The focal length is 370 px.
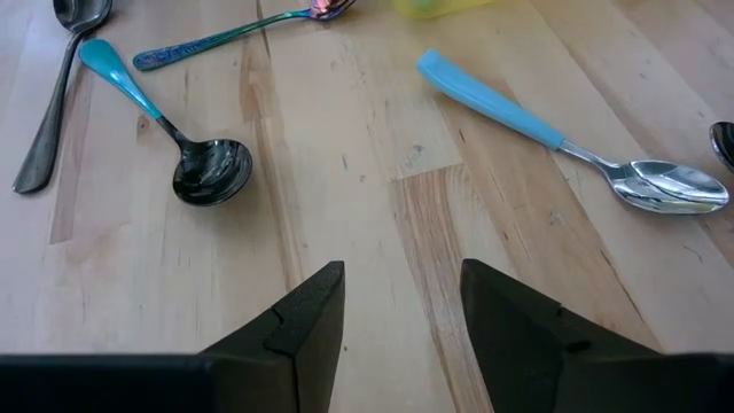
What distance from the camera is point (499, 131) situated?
7.83 inches

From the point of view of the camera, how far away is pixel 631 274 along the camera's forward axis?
0.159 meters

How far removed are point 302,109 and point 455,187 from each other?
0.331ft

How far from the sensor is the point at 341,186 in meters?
0.191

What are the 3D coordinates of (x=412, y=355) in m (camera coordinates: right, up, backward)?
(0.017, -0.059, -0.152)

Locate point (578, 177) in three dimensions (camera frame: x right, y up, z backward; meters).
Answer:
(0.103, 0.016, -0.182)

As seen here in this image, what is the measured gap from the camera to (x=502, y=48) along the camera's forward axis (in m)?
0.227

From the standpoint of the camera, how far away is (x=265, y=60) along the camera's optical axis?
24.0 cm

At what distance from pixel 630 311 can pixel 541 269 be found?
0.037 meters

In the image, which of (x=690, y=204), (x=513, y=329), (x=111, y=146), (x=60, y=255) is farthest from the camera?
(x=111, y=146)

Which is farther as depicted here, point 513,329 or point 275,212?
point 275,212

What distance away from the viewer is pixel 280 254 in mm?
177

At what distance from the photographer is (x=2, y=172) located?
0.216m

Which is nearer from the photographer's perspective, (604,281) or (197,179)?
(604,281)

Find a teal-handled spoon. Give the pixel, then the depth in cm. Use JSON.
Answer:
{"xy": [202, 161], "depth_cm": 18.7}

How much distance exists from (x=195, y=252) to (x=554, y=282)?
0.548 ft

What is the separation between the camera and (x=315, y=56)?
0.780 feet

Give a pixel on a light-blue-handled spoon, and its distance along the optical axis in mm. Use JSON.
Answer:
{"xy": [572, 149], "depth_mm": 186}

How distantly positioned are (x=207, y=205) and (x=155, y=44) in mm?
153
